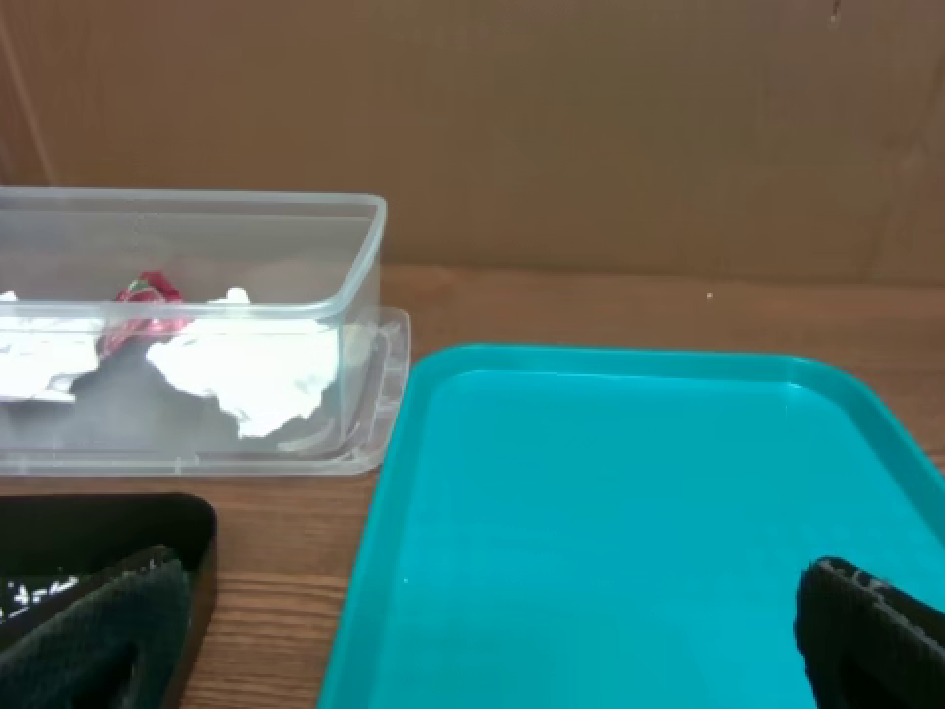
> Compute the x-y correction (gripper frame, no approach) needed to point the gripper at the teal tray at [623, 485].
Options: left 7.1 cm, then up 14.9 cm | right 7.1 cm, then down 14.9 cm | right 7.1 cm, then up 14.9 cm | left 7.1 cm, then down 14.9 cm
right 7.1 cm, then down 14.9 cm
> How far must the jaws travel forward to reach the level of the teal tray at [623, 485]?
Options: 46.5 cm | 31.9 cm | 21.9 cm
21.9 cm
